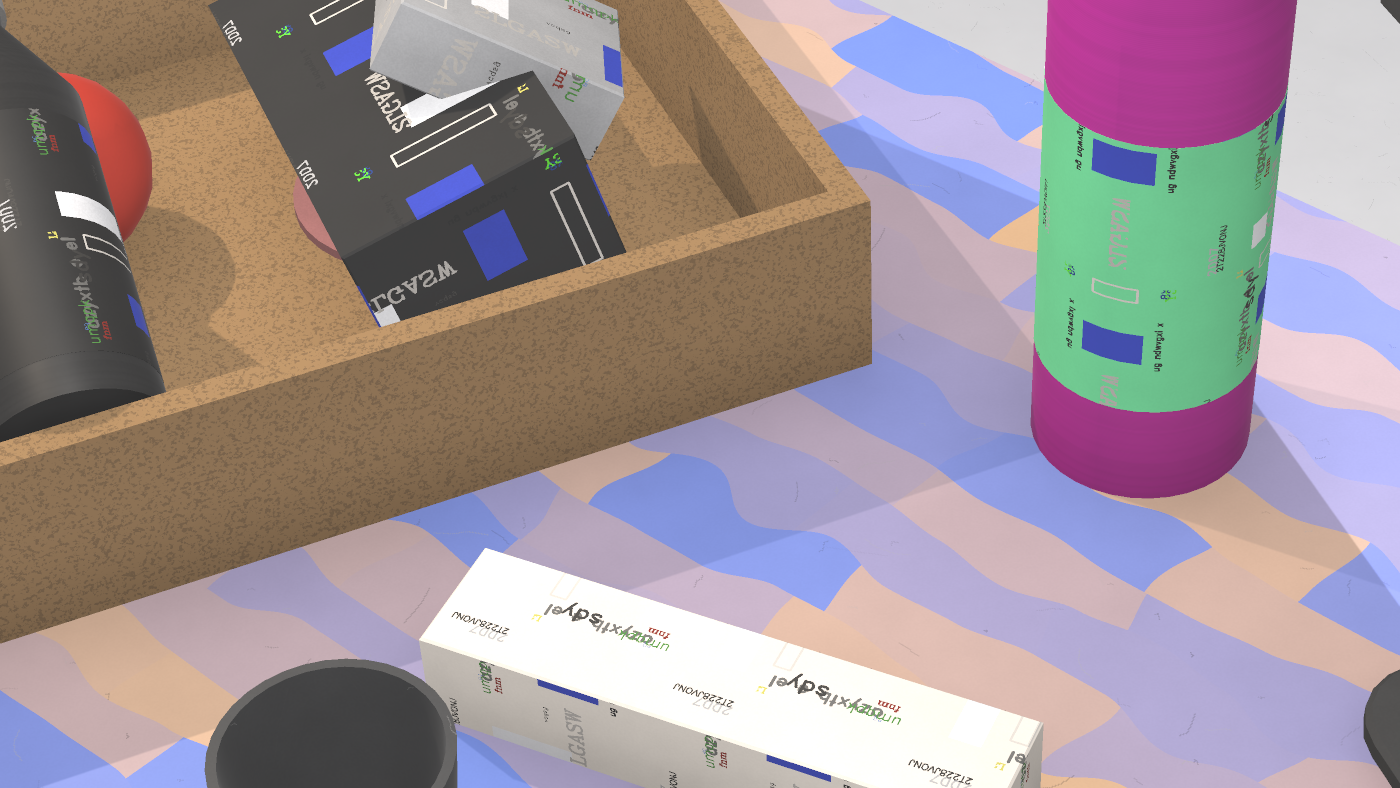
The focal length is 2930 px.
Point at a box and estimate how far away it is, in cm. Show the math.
Pixel: (418, 162)
Opposite edges: (304, 188), (521, 74)
Size in the image = √((521 − 304)² + (188 − 74)²) = 245 px
Actual size ≈ 8.7 cm
Depth = focal length × actual size / size in the image = 2930 × 8.7 / 245 = 104.0 cm
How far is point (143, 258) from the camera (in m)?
1.112
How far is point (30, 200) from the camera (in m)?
0.973
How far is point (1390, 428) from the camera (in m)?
1.016
